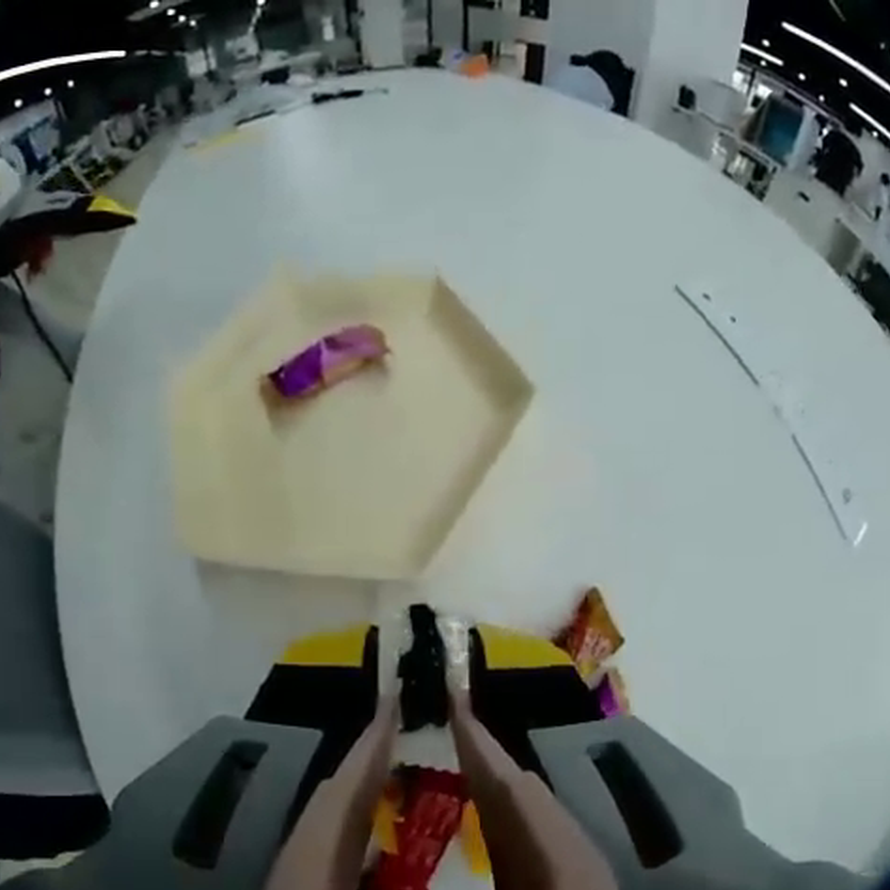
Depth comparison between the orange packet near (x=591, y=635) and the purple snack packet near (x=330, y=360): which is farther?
the purple snack packet
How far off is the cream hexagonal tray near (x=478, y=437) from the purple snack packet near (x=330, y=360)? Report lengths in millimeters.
101 millimeters
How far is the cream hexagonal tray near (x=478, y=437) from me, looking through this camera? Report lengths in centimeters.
22.4 centimeters
